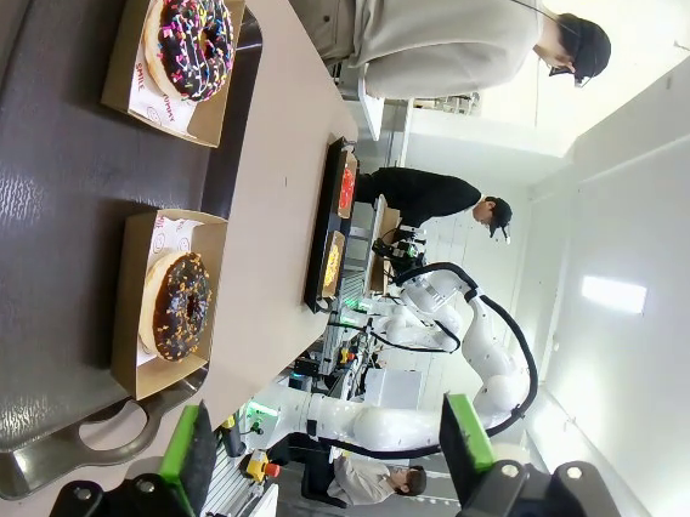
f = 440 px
Query: quick check: pixel [543, 431] or pixel [480, 3] closer to cam?
Result: Pixel [480, 3]
Query: Pixel [583, 420] — depth? No need to be exact. Spell it out.
Result: Two hundred eighty centimetres
Query: How far from the camera would you say pixel [126, 277] is? No need to be exact. Spell it out.
Result: Thirty centimetres
Query: Would you say pixel [60, 209] sits under 56 centimetres away from the camera?
Result: Yes
Query: how far pixel [583, 420] from pixel [543, 431]
No need to be exact. Spell it out.
Result: Sixty-two centimetres
Query: Now determine: pixel [329, 114] or pixel [123, 43], which is farther from the camera?
Result: Pixel [329, 114]
